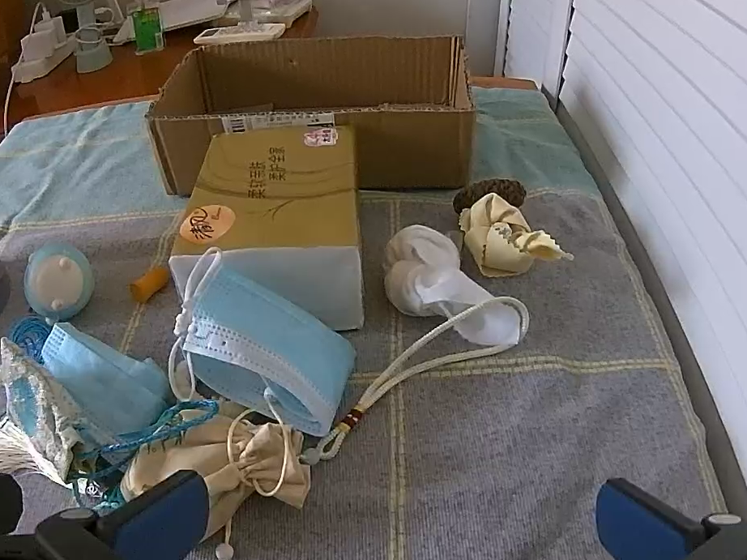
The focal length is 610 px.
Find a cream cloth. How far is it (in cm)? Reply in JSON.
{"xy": [238, 455], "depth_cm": 23.5}
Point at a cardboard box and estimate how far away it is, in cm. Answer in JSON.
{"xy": [400, 93], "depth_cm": 48.5}
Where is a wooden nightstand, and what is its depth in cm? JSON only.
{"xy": [134, 74], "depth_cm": 73.9}
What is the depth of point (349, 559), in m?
0.23
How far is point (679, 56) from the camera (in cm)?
31.0
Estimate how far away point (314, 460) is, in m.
0.26
